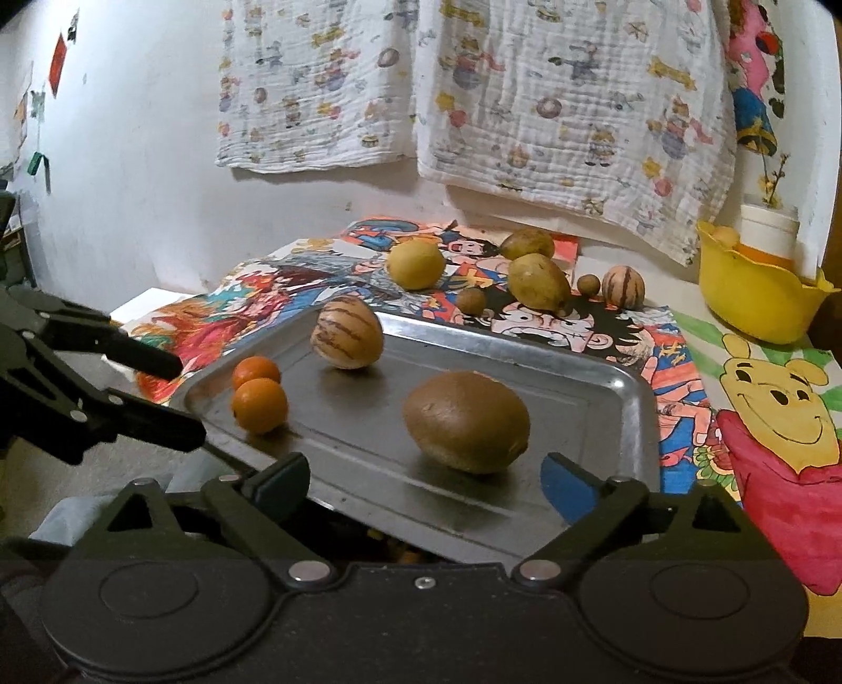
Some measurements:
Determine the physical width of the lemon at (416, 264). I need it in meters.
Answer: 0.061
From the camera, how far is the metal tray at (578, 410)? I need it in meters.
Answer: 0.255
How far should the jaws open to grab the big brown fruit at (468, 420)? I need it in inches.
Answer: 2.5
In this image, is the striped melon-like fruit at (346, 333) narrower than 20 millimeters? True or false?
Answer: false
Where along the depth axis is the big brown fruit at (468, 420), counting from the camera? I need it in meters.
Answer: 0.177
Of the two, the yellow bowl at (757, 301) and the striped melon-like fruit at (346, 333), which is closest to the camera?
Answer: striped melon-like fruit
